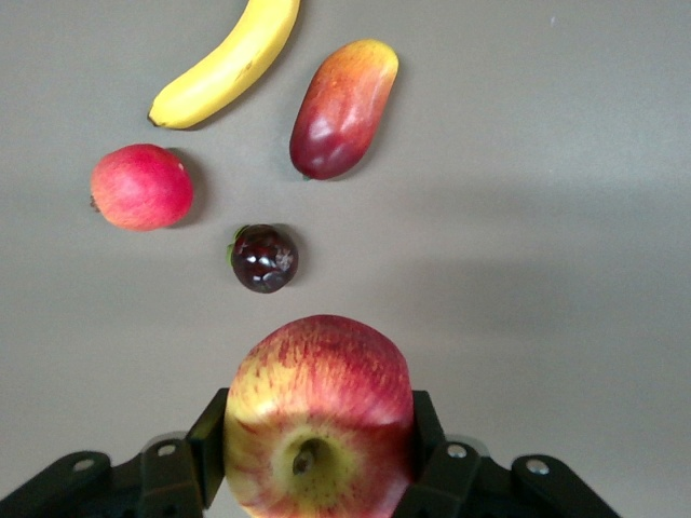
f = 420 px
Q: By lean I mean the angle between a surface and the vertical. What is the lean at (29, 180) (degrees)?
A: 90°
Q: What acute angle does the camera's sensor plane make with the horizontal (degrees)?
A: 12°
